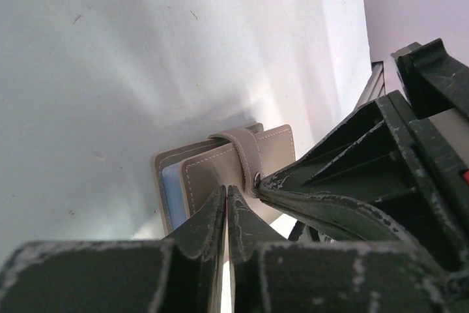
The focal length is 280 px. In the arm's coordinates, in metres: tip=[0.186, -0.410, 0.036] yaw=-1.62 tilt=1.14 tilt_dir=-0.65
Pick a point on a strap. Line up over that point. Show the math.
Strap: at (247, 150)
Where the gripper would land: (225, 190)
Offset right in the image ≈ 0.018 m
Offset up in the image ≈ 0.022 m
Image right, in the arm's axes = (cos(yaw), sin(yaw)) = (cos(-1.62), sin(-1.62)) = (-0.049, -0.999)
Image up, in the arm's axes = (-sin(yaw), cos(yaw)) = (0.999, -0.049)
Move = offset right * image right + offset up * image up = 0.018 * (-0.049, -0.999) + 0.022 * (0.999, -0.049) = (0.021, -0.019) m
Goal = tip + move = (0.186, -0.410) + (0.021, -0.019) = (0.207, -0.429) m
Distance to move = sqrt(0.021^2 + (-0.019)^2) = 0.028 m
Lined up already (within 0.02 m)? 0.028 >= 0.02, so no
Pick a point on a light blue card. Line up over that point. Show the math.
Light blue card: at (171, 188)
Where the gripper would land: (225, 190)
Offset right in the image ≈ -0.024 m
Offset up in the image ≈ 0.003 m
Image right, in the arm's axes = (cos(yaw), sin(yaw)) = (cos(-1.62), sin(-1.62)) = (-0.049, -0.999)
Image up, in the arm's axes = (-sin(yaw), cos(yaw)) = (0.999, -0.049)
Move = offset right * image right + offset up * image up = -0.024 * (-0.049, -0.999) + 0.003 * (0.999, -0.049) = (0.004, 0.024) m
Goal = tip + move = (0.186, -0.410) + (0.004, 0.024) = (0.190, -0.386) m
Distance to move = sqrt(0.004^2 + 0.024^2) = 0.024 m
Lined up already (within 0.02 m)? 0.024 >= 0.02, so no
